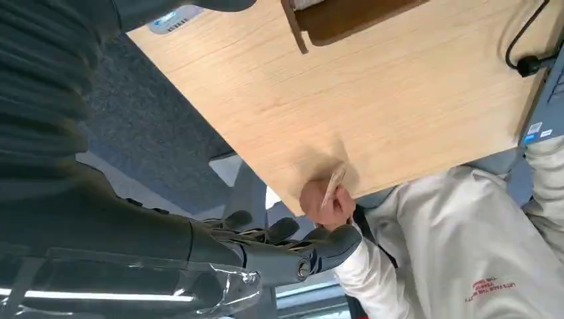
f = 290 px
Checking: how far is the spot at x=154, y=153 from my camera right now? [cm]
~153.0 centimetres
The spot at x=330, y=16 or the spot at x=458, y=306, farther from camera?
the spot at x=458, y=306
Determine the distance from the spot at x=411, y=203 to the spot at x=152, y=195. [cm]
~155.0 centimetres
